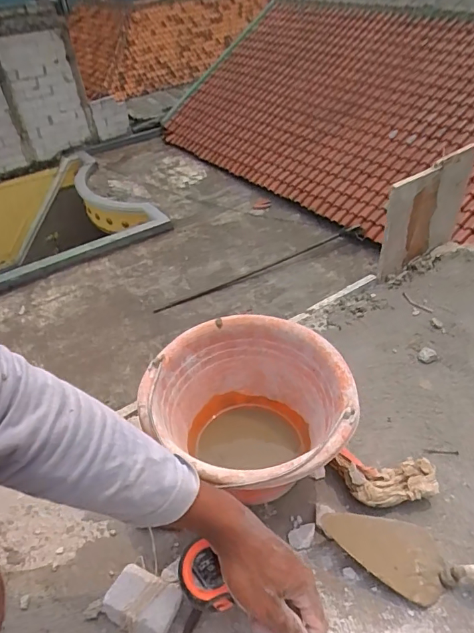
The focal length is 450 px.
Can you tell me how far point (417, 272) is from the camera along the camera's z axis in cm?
95.7

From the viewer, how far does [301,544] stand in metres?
0.542

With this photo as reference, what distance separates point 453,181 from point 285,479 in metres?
0.820

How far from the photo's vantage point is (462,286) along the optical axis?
3.041ft

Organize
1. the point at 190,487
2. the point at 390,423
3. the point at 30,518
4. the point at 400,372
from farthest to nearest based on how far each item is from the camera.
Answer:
the point at 400,372 → the point at 390,423 → the point at 30,518 → the point at 190,487

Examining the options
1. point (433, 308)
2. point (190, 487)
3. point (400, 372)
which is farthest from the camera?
point (433, 308)

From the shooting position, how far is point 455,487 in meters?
0.602

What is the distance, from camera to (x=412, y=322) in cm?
84.5

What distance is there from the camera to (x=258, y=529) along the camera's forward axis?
403mm

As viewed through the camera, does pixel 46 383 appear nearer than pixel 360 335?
Yes

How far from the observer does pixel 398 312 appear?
2.861 feet

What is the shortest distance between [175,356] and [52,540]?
0.288 metres

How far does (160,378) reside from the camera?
0.571 m

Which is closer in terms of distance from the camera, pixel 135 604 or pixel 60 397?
pixel 60 397

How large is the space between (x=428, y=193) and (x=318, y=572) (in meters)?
0.735

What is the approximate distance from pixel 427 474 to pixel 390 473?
1.82 inches

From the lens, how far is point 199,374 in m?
0.636

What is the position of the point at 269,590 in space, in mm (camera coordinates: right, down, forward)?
(28, 241, 384)

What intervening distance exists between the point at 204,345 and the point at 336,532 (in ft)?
0.952

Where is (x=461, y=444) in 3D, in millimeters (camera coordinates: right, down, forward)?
(324, 186, 649)

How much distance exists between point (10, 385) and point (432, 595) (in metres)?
0.498

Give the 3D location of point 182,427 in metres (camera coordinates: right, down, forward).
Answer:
(-0.076, 0.154, 0.609)

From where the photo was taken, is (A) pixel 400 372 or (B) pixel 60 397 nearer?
(B) pixel 60 397
